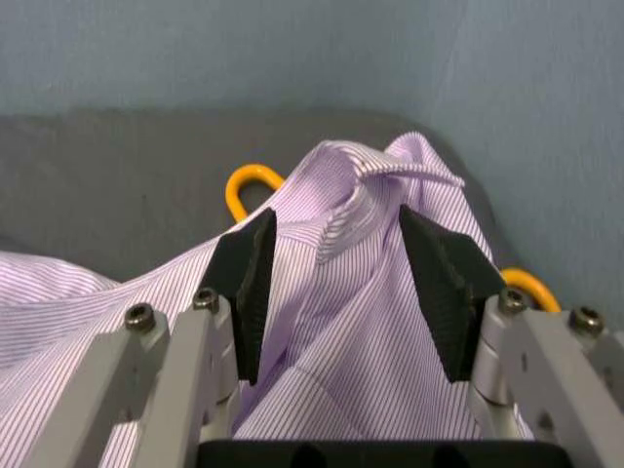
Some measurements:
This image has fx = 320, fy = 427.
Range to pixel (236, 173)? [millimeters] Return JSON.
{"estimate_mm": 322}
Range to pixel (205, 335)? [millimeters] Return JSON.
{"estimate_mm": 76}
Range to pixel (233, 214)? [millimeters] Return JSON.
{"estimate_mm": 299}
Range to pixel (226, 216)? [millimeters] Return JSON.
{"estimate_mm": 311}
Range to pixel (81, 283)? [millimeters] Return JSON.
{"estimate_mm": 233}
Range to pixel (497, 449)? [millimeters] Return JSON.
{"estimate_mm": 56}
